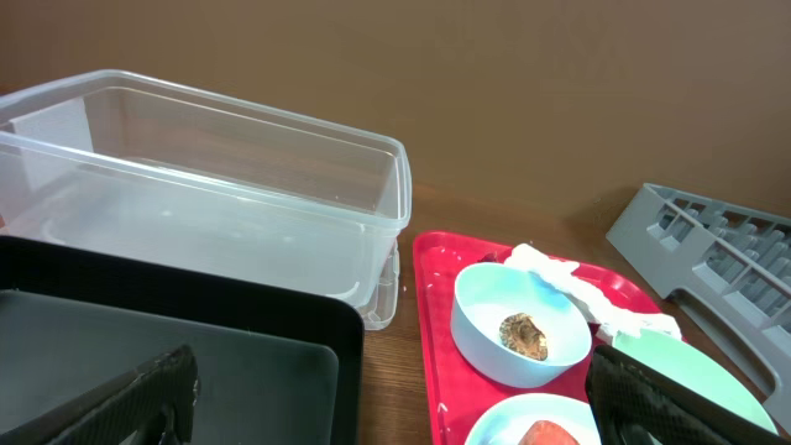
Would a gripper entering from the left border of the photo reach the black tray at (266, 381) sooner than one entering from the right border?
Yes

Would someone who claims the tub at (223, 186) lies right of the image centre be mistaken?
Yes

